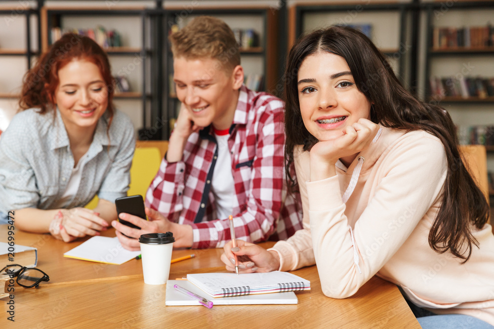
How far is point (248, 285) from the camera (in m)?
0.930
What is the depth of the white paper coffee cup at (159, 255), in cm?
97.0
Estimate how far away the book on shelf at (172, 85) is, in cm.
489.5
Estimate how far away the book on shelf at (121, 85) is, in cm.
507.0
